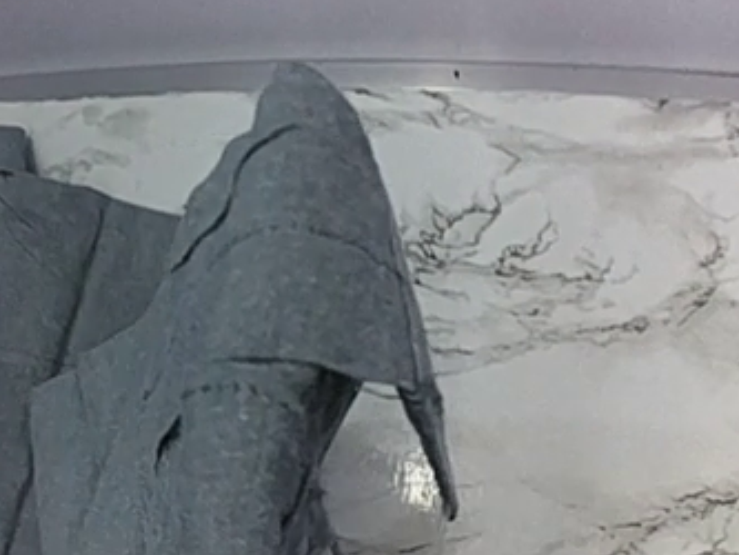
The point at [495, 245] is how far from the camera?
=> That's 330mm.
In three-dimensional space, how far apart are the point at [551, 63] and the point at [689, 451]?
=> I'd say 199mm.
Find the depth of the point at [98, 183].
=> It's about 370mm away.
